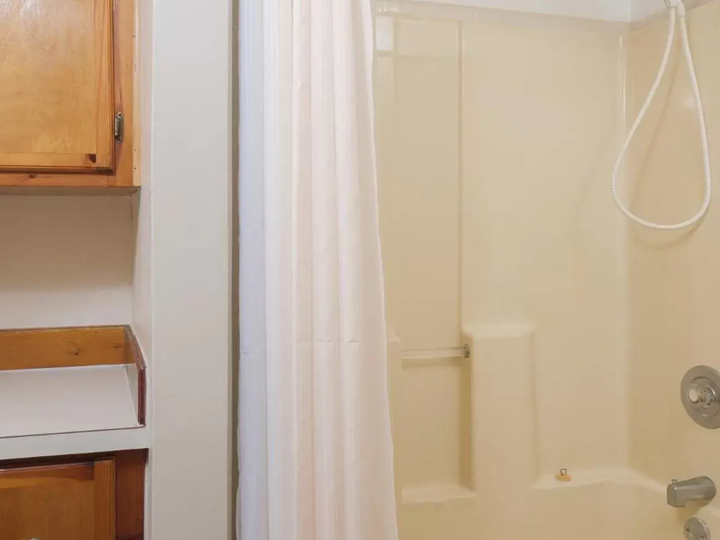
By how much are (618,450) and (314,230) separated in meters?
1.61

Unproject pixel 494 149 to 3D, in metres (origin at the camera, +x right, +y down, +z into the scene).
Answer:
(0.42, -0.38, 2.04)

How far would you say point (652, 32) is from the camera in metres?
2.06

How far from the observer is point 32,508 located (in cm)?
111

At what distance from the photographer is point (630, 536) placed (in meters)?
2.07

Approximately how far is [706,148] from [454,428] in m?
1.09

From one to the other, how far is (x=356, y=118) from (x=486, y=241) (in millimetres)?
1014

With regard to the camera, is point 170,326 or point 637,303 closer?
point 170,326

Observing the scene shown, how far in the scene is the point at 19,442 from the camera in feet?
3.58

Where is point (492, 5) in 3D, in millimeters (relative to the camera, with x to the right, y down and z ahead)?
(418, -839, 2028)

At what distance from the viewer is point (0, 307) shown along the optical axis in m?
1.62

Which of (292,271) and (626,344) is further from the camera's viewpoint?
(626,344)

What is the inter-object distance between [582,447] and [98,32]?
1.88 m

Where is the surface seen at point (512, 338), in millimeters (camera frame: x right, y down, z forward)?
(473, 211, 2048)

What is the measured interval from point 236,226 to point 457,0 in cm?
126

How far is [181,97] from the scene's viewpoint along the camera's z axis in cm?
103

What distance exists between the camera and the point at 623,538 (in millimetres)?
2087

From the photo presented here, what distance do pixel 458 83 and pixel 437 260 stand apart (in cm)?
55

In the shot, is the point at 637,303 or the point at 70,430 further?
the point at 637,303

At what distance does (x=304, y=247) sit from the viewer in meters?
1.10

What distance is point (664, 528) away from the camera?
1978 millimetres
